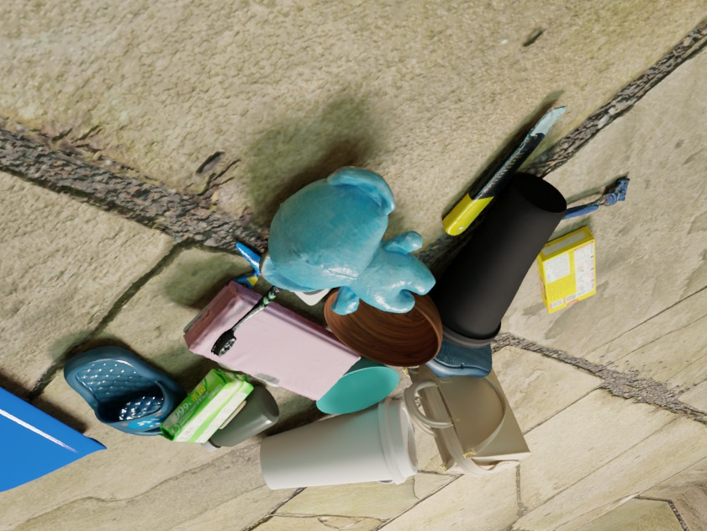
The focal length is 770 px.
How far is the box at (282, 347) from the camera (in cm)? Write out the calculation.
Edge pixels: (202, 310), (338, 381)
Actual size across the line of sight ≈ 18.4 cm
Apparent size = √((338 − 202)² + (381 − 310)²) = 153 px
Distance = focal length × actual size ÷ apparent size = 770 × 18.4 ÷ 153 = 92.6 cm
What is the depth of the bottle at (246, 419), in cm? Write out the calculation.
Edge pixels: (267, 388), (211, 451)
Actual size across the line of sight ≈ 11.5 cm
Apparent size = √((267 − 211)² + (451 − 388)²) = 84 px
Distance = focal length × actual size ÷ apparent size = 770 × 11.5 ÷ 84 = 105.4 cm
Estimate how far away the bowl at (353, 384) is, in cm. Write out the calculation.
Edge pixels: (333, 414), (384, 365)
Actual size across the line of sight ≈ 10.1 cm
Apparent size = √((384 − 333)² + (414 − 365)²) = 71 px
Distance = focal length × actual size ÷ apparent size = 770 × 10.1 ÷ 71 = 109.5 cm
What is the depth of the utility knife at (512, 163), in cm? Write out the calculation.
Edge pixels: (558, 106), (447, 232)
Actual size across the line of sight ≈ 18.5 cm
Apparent size = √((558 − 447)² + (232 − 106)²) = 168 px
Distance = focal length × actual size ÷ apparent size = 770 × 18.5 ÷ 168 = 84.8 cm
